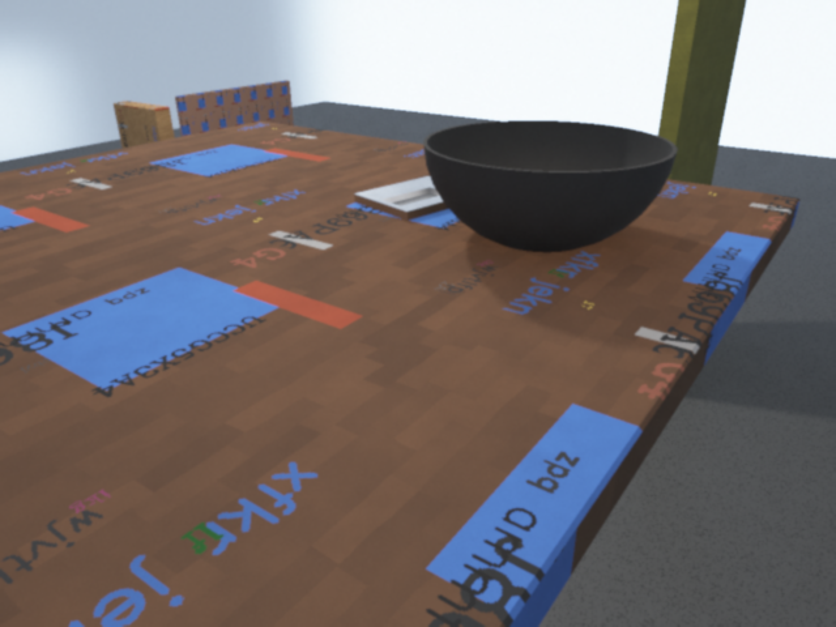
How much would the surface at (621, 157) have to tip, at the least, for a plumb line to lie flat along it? 19°
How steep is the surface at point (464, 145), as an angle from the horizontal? 75°
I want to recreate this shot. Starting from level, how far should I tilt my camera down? 26°
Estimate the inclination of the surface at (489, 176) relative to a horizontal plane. 83°
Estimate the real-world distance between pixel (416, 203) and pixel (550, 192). 8 in
